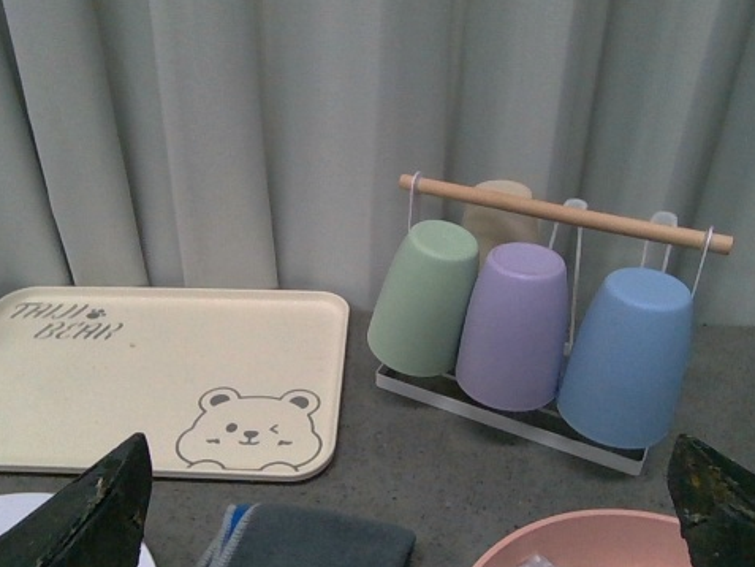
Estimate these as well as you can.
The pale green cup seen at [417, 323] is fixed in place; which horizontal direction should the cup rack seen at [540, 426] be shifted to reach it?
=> left
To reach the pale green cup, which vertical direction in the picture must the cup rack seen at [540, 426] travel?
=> up
